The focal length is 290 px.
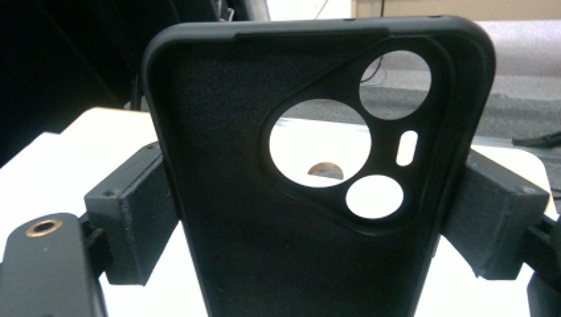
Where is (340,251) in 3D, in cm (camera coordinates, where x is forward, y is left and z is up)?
(8.7, -1.8, -2.8)

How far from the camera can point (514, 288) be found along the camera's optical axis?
0.816 ft

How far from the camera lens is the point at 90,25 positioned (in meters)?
1.229

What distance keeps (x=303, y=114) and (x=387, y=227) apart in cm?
140.8

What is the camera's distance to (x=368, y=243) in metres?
0.085

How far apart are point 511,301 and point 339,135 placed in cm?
26.9

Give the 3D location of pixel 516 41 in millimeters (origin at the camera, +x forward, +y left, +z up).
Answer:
(1519, -1258, 622)

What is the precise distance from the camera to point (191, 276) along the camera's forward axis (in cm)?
30.9

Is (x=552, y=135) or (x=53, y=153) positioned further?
(x=552, y=135)

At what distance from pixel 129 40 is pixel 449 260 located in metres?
1.506

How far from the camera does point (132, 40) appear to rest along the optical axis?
52.79 inches

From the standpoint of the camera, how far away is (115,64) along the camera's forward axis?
4.545 ft

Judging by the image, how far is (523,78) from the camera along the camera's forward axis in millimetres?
1354

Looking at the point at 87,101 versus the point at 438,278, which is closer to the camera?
the point at 438,278

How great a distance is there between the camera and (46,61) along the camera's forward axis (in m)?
1.132

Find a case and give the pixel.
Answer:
[311, 173]

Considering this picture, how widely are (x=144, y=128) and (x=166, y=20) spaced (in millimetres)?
890

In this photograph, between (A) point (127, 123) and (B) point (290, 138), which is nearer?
(B) point (290, 138)
